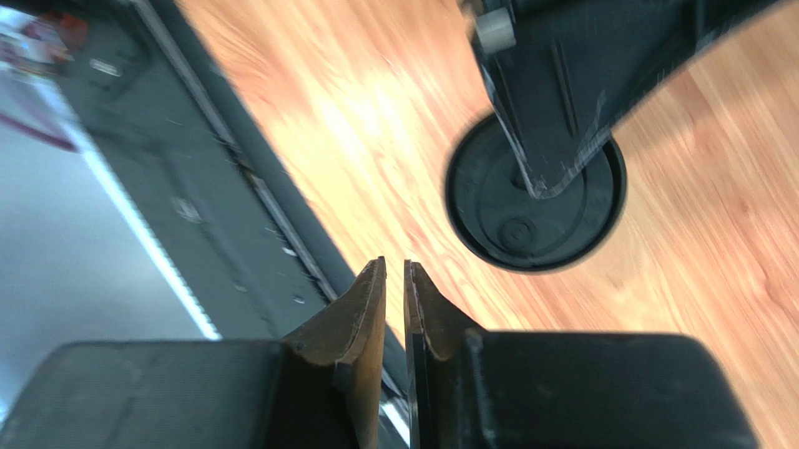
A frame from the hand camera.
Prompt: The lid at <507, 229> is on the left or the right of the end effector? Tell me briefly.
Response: My answer: right.

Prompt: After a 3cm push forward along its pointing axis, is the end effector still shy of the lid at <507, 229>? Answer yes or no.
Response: Yes.

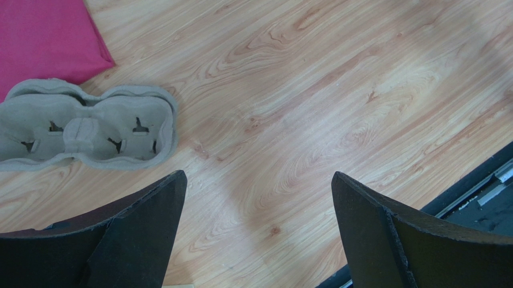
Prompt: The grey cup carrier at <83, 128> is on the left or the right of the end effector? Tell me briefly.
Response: My answer: left.

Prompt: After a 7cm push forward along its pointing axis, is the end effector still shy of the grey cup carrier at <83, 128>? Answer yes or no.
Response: Yes.

